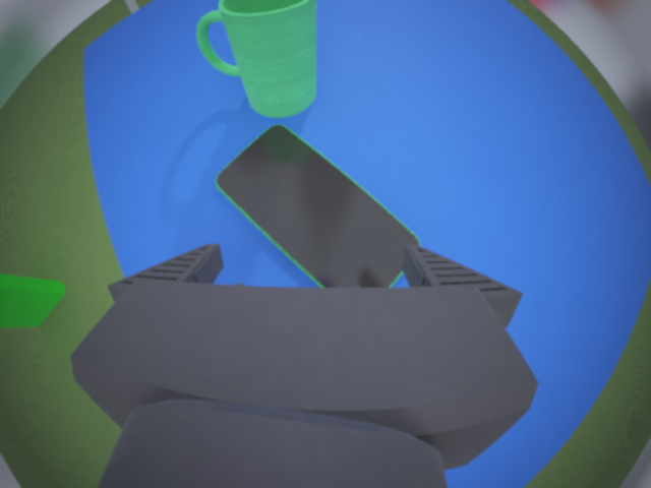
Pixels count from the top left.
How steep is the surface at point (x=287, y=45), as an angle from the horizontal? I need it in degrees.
90

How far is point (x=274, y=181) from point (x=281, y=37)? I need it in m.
0.106

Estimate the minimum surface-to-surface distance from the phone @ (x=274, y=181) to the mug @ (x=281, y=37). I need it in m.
0.012

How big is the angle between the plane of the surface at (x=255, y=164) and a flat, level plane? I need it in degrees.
0

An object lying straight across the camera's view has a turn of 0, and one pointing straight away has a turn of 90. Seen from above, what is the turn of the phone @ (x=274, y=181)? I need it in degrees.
43

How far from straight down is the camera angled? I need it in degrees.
10

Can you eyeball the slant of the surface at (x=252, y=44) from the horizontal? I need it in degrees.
90

